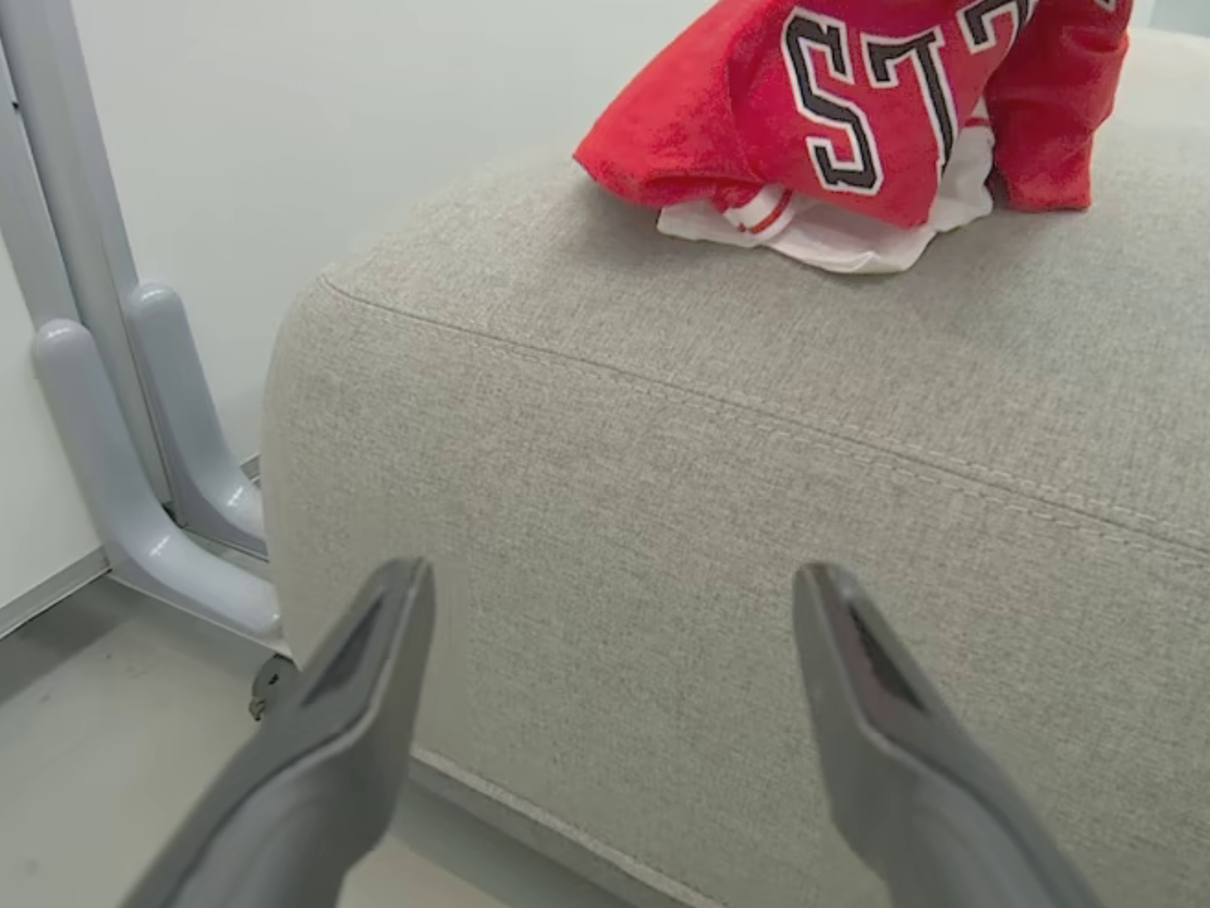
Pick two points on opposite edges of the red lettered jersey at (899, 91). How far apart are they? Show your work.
Physical size ~ 17.9 cm
Endpoints: (623, 91), (1116, 91)
Size in pixels = 1116 - 623 = 493 px
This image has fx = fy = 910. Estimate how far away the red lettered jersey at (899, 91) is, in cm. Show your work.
Depth = focal length * physical size / size in pixels = 910 * 17.9 / 493 = 33.0 cm
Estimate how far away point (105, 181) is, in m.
0.545
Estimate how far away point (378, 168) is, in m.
0.751
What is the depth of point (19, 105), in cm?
49.3
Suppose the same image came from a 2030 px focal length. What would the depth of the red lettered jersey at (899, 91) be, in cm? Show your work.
Depth = focal length * physical size / size in pixels = 2030 * 17.9 / 493 = 73.7 cm
